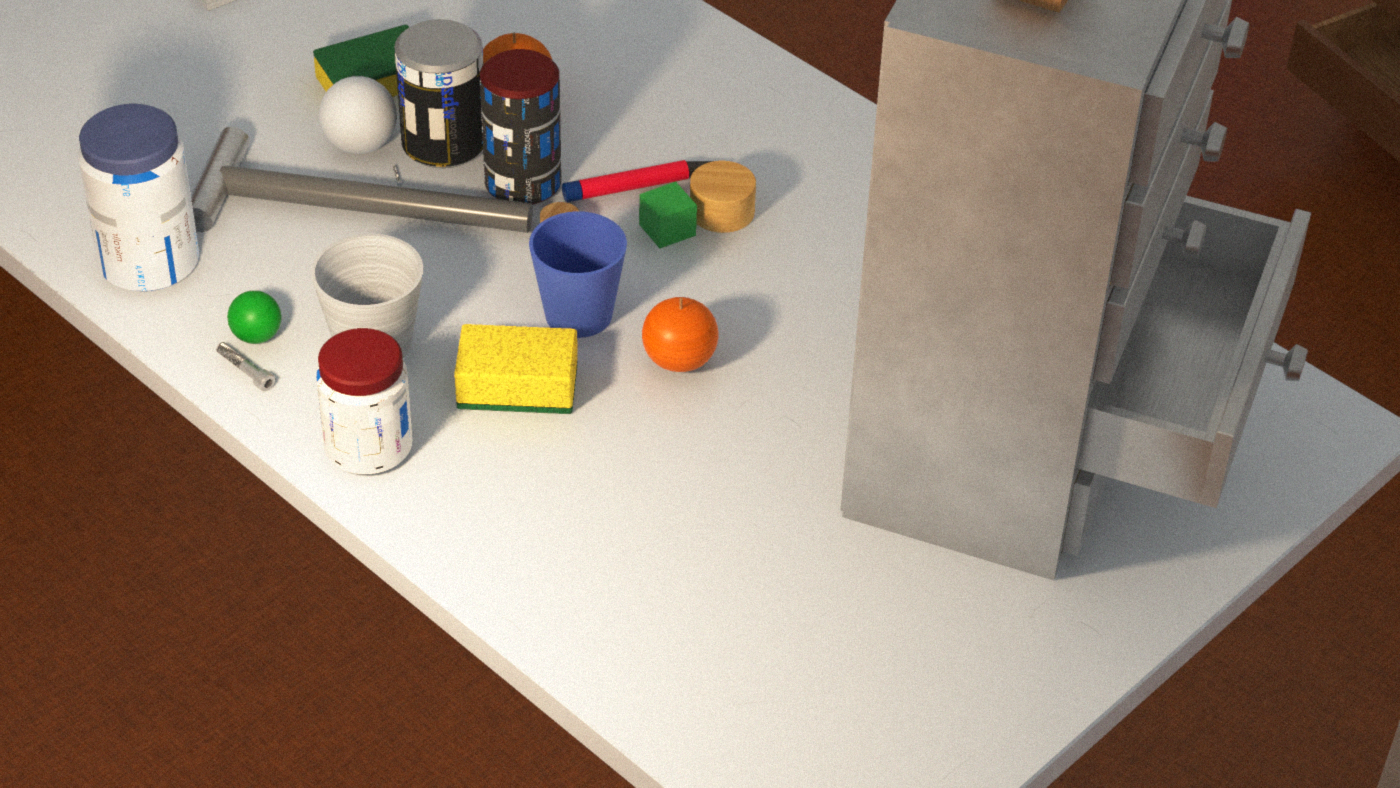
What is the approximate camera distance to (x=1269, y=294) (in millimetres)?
1885

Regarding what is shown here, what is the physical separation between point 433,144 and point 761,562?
527mm

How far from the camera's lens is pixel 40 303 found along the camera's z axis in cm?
315.4

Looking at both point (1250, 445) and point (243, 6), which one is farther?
point (243, 6)

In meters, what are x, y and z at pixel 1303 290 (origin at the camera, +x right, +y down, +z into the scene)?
(0.753, -0.129, 3.228)

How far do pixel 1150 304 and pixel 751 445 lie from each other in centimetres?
32.5

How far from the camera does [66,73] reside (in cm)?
232.2

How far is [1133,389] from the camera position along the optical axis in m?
1.913

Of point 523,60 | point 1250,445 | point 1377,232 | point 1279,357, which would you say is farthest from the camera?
point 1377,232

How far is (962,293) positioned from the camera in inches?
69.36

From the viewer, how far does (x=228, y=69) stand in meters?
2.332

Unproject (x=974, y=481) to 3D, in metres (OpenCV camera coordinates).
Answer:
(0.199, 0.063, 1.877)

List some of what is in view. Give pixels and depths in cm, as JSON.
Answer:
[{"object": "can", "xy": [440, 92], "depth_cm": 217.7}, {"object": "cup", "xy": [369, 285], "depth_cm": 208.0}]

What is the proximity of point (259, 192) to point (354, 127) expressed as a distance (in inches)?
3.86

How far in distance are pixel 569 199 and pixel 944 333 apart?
512 millimetres

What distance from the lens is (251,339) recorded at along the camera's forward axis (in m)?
2.055

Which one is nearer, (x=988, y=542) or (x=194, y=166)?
(x=988, y=542)

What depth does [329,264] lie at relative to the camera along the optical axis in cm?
204.9
